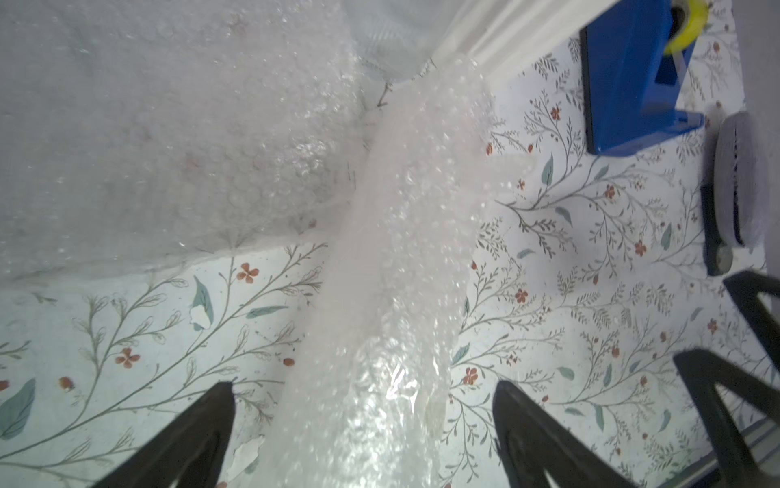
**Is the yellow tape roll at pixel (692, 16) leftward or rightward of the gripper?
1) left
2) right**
2) right

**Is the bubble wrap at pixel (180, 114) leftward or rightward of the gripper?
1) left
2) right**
1) left

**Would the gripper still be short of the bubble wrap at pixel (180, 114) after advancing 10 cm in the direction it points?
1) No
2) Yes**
2) Yes

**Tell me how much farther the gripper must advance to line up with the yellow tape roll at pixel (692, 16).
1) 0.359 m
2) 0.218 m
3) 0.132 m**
2) 0.218 m

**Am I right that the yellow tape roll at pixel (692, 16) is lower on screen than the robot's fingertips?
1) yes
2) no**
2) no

